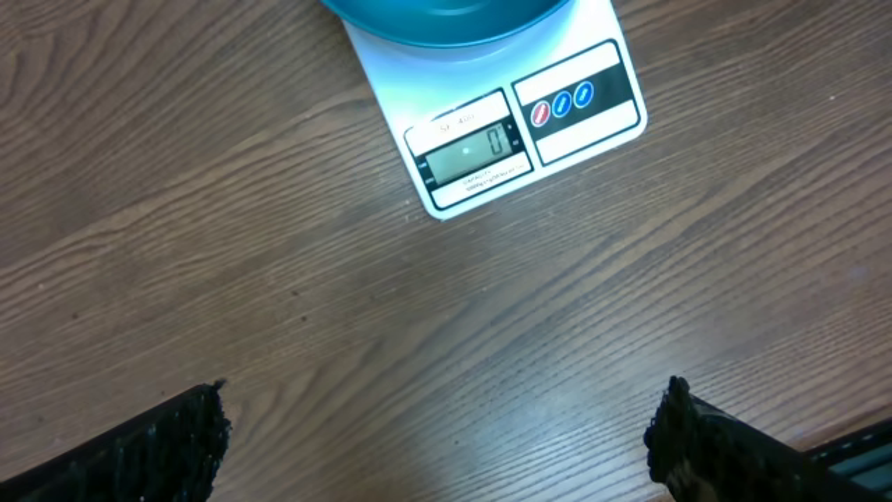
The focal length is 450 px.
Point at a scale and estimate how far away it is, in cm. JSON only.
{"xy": [506, 109], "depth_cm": 28.1}
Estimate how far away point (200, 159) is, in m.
0.310
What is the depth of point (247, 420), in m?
0.333
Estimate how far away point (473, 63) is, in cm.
27.6
